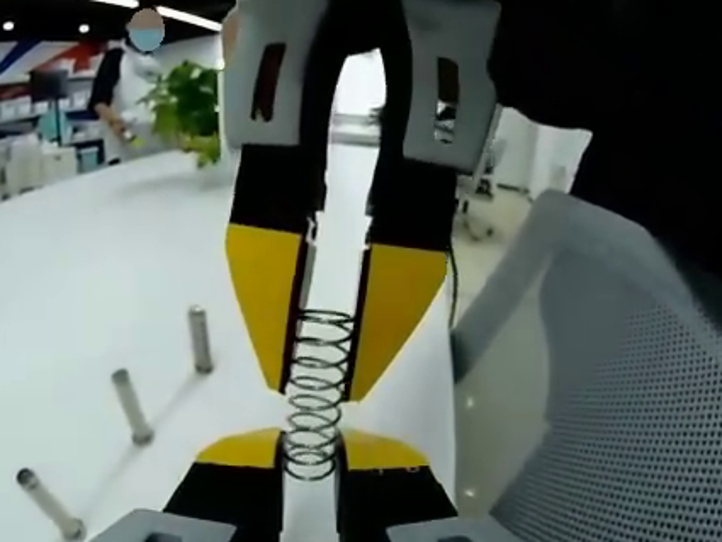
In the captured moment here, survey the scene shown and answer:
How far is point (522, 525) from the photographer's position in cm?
15.5

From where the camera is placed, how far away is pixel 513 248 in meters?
0.314

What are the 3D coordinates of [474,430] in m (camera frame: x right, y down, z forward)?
(0.094, 0.127, 0.258)

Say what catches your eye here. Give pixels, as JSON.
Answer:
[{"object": "small coiled metal spring", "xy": [318, 391]}]

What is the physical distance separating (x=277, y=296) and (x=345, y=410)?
17.6 cm

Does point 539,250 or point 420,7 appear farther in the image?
point 539,250

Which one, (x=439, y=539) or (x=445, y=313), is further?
(x=445, y=313)

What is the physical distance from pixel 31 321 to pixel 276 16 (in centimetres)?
39.2

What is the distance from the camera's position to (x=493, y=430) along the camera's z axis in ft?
0.801

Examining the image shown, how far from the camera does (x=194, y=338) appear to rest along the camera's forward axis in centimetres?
24.5

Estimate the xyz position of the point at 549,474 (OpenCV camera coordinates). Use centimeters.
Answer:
(11.7, 12.2, 16.9)

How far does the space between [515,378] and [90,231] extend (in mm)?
671

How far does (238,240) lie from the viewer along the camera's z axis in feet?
0.303

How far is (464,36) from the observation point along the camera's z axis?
9.0 cm

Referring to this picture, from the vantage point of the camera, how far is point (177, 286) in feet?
1.234

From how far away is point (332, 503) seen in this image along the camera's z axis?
0.173 metres

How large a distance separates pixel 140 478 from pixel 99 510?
3.6 centimetres

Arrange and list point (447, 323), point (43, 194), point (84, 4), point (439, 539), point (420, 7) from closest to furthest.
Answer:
point (439, 539) < point (420, 7) < point (447, 323) < point (43, 194) < point (84, 4)
